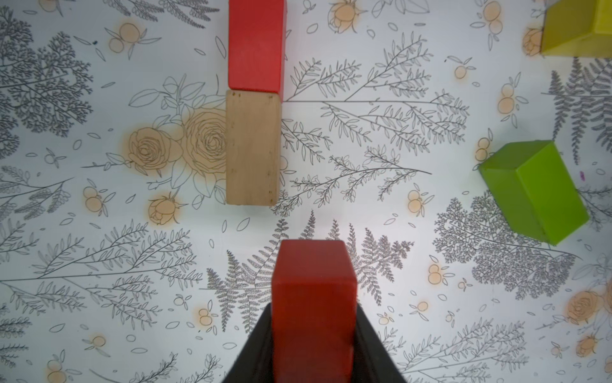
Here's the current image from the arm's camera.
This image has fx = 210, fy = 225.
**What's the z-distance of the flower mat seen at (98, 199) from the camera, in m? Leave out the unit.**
0.147

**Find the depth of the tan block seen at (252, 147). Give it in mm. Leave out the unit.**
121

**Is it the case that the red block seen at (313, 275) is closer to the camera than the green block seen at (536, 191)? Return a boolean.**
True

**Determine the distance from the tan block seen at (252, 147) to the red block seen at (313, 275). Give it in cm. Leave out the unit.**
7.8

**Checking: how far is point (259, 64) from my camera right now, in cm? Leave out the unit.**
11.6

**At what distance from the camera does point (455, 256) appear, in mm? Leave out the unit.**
172

